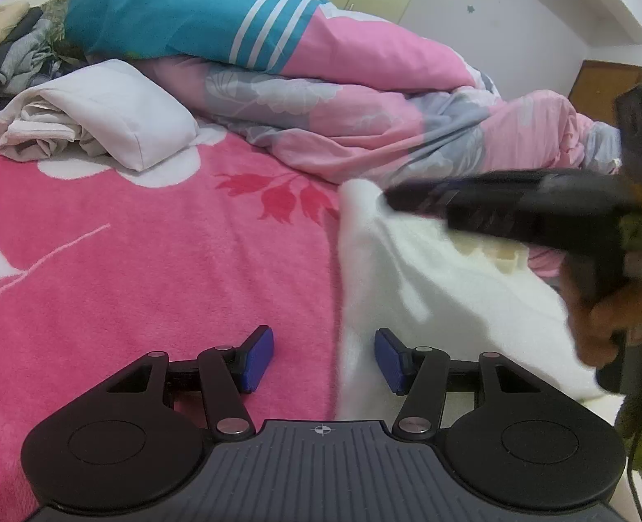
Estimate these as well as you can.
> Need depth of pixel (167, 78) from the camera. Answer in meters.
Approx. 0.322 meters
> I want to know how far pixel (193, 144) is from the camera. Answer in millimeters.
Approx. 316 millimeters
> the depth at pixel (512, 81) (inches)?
Approx. 72.4 inches
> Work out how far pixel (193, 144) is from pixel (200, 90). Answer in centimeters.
Approx. 8.6 centimeters
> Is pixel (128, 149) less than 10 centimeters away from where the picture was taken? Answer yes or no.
No
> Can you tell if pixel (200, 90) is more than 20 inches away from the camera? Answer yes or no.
No
